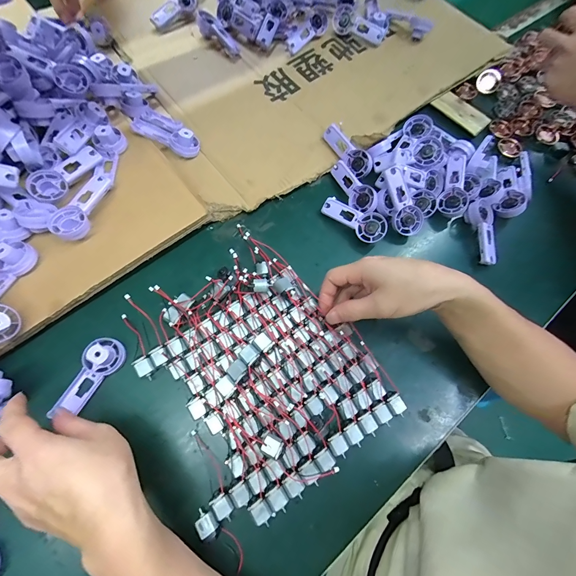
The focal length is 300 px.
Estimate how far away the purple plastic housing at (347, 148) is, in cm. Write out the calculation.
Opposite edges: (328, 127), (369, 173)
Physical size ≈ 9.1 cm
Size in the image = √((369 - 328)² + (173 - 127)²) = 62 px
Depth = focal length × physical size / size in the image = 300 × 9.1 / 62 = 44.0 cm
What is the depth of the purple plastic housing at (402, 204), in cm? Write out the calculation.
Opposite edges: (384, 171), (414, 234)
Physical size ≈ 9.5 cm
Size in the image = √((414 - 384)² + (234 - 171)²) = 70 px
Depth = focal length × physical size / size in the image = 300 × 9.5 / 70 = 40.7 cm
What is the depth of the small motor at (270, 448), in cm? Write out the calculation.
Opposite edges: (262, 441), (282, 451)
Physical size ≈ 2.2 cm
Size in the image = √((282 - 262)² + (451 - 441)²) = 22 px
Depth = focal length × physical size / size in the image = 300 × 2.2 / 22 = 30.0 cm
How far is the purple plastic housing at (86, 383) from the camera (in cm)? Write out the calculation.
Opposite edges: (118, 341), (47, 417)
Physical size ≈ 11.3 cm
Size in the image = √((118 - 47)² + (417 - 341)²) = 104 px
Depth = focal length × physical size / size in the image = 300 × 11.3 / 104 = 32.6 cm
